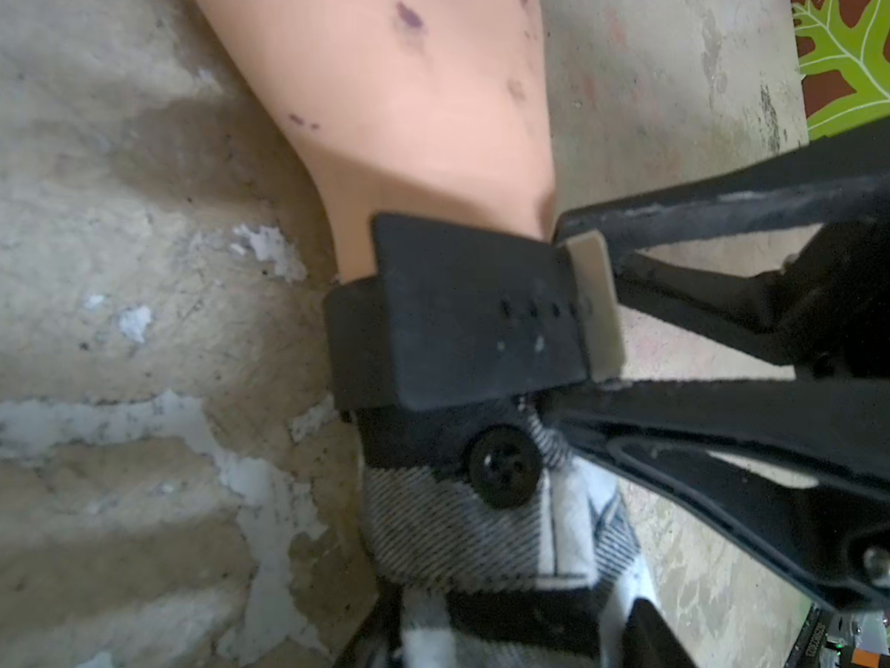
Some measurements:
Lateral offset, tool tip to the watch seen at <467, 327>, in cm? left by 0.8 centimetres
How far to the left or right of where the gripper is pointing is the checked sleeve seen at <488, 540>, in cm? left by 0.5 centimetres
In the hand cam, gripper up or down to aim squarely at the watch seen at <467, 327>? up
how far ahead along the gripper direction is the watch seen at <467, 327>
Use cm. about 1.0 centimetres
